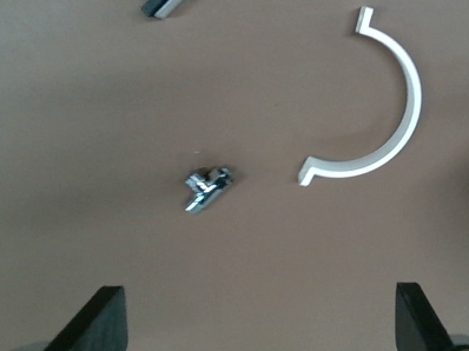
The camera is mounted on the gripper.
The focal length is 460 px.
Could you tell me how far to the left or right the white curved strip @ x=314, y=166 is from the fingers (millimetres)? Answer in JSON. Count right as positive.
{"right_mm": 32}
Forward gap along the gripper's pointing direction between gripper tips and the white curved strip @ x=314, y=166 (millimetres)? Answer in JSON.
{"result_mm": 315}
